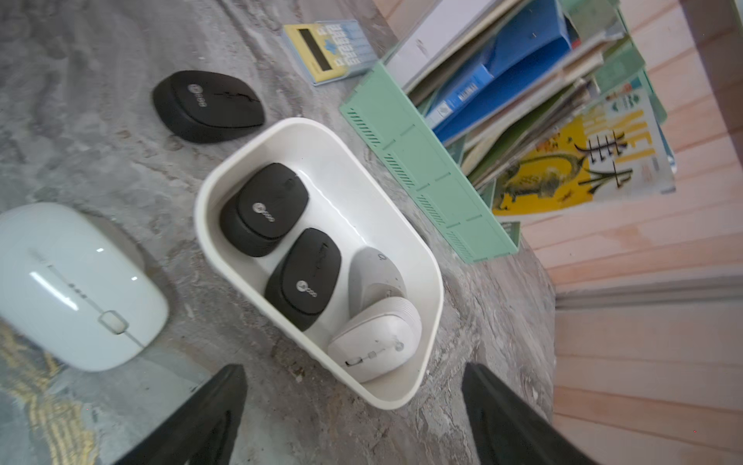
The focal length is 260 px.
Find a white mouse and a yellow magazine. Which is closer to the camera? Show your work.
White mouse: at (377, 340), depth ≈ 24.6 cm
Yellow magazine: at (602, 160), depth ≈ 36.7 cm
Compare the depths: 24.6 < 36.7
Answer: white mouse
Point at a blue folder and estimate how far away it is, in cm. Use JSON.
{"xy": [532, 42], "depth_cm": 27.0}
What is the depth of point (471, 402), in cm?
9.1
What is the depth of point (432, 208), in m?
0.421
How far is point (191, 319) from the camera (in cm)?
20.8
